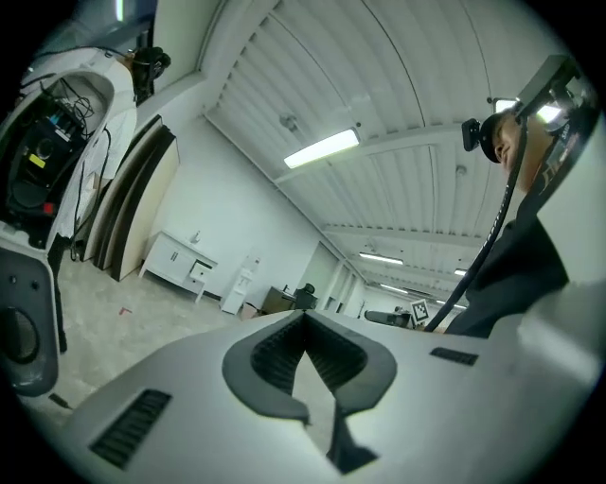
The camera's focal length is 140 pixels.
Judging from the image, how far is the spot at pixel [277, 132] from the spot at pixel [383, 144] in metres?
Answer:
From the spot at pixel [277, 132] to the spot at pixel [383, 144] it is 1.65 m.
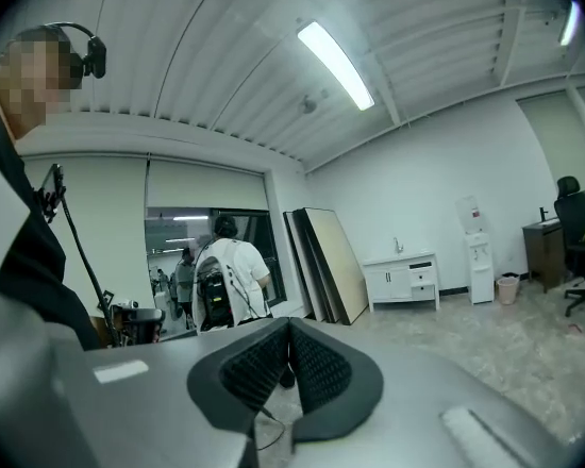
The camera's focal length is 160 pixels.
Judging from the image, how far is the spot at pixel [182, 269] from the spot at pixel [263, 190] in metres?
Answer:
From the spot at pixel [182, 269] to the spot at pixel [263, 190] it is 1.79 m.
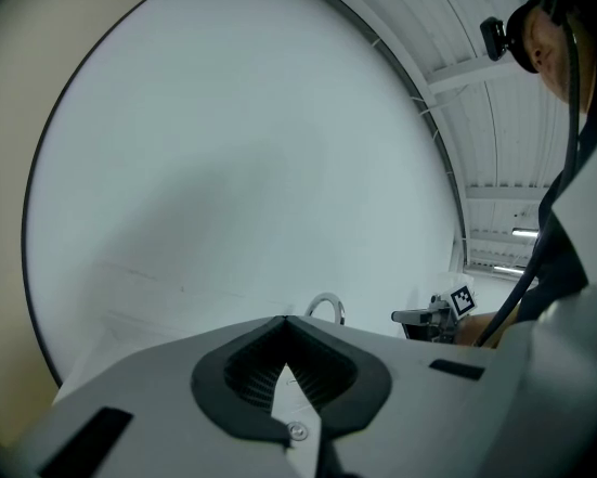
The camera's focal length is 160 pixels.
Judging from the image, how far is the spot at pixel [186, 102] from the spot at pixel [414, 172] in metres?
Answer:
From the spot at pixel [186, 102] to the spot at pixel [414, 172] it is 1.35 m.
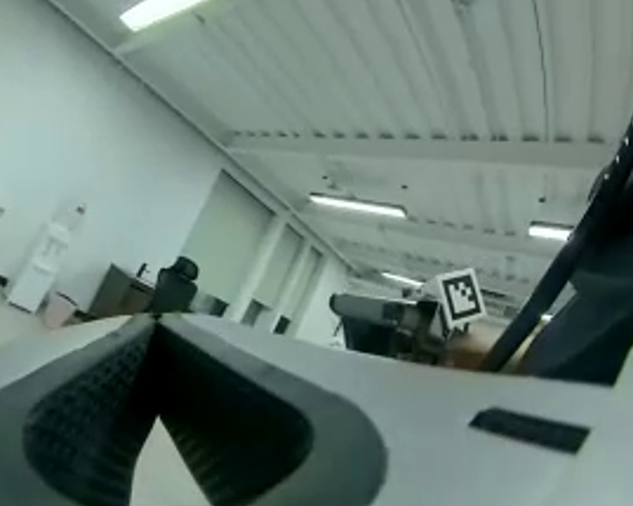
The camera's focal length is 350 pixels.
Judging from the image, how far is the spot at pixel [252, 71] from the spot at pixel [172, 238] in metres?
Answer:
From the spot at pixel [252, 71] to the spot at pixel [172, 238] it is 2.43 m.
